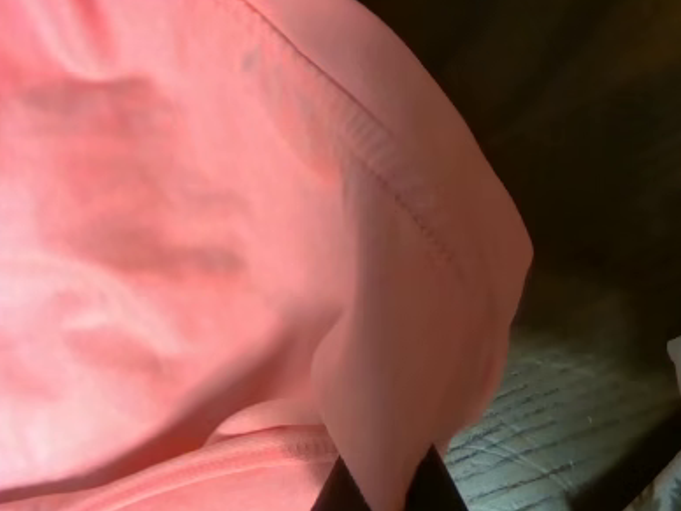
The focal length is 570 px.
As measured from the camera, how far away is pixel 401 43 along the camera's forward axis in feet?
0.448

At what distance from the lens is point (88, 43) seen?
159 millimetres

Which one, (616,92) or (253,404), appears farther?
(253,404)

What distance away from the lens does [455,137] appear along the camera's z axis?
13.4 cm

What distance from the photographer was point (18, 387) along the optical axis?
17.8 cm

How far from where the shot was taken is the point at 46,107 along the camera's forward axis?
0.167 meters

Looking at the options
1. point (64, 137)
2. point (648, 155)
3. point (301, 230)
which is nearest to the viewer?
point (648, 155)

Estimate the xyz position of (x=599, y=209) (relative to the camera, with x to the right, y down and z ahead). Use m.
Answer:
(0.059, -0.010, 0.125)

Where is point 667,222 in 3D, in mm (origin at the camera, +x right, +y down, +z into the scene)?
(73, -7, 120)

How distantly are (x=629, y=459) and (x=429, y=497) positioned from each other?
81 mm

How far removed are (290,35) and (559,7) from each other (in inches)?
2.50

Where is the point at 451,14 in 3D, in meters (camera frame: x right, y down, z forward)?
(0.027, -0.057, 0.135)

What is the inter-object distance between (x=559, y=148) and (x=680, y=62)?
0.100 ft

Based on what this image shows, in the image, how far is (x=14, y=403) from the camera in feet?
0.588

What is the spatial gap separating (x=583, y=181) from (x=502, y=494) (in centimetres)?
7.9

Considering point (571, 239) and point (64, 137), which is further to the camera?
point (64, 137)

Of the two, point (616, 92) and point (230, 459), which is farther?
point (230, 459)

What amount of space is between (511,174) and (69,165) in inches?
4.77

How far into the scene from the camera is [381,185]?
0.134m

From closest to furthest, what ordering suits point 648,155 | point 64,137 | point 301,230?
point 648,155 < point 301,230 < point 64,137

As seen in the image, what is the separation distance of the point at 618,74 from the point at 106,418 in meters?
0.163

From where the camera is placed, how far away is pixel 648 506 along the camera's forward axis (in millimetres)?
110

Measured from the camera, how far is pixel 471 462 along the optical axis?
140mm
